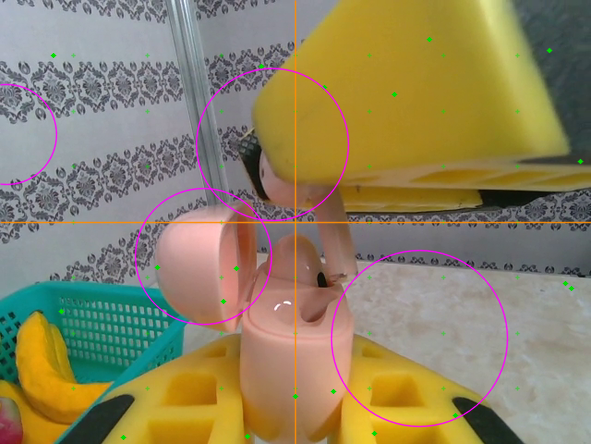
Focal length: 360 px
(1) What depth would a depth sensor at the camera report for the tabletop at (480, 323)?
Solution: 17.6 inches
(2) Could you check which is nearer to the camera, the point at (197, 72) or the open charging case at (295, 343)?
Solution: The open charging case at (295, 343)
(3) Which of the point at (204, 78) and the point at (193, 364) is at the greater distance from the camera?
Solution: The point at (204, 78)
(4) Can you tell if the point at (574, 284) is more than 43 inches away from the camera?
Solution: No
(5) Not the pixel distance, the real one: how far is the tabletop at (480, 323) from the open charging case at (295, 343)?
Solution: 18.4 inches
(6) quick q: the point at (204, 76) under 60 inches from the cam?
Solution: Yes
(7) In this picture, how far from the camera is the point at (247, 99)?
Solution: 27.5 inches
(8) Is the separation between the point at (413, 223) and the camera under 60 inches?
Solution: Yes
